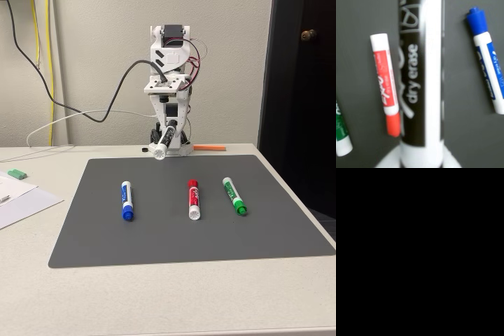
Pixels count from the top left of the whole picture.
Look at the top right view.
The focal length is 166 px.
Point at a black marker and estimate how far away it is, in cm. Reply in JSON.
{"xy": [420, 67], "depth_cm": 6.1}
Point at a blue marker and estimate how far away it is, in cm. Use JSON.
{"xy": [488, 59], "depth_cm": 17.7}
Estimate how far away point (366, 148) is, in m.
0.217
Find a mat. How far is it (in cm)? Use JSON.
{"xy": [340, 4], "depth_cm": 19.4}
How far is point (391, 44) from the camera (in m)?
0.199
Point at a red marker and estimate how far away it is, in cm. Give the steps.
Location: (386, 83)
Edges: (378, 34), (395, 137)
Apparent size = √((395 − 378)² + (137 − 34)²) = 104 px
Actual size ≈ 12.1 cm
Distance from the camera = focal length × actual size / apparent size = 166 × 12.1 / 104 = 19.3 cm
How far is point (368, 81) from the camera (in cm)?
20.5
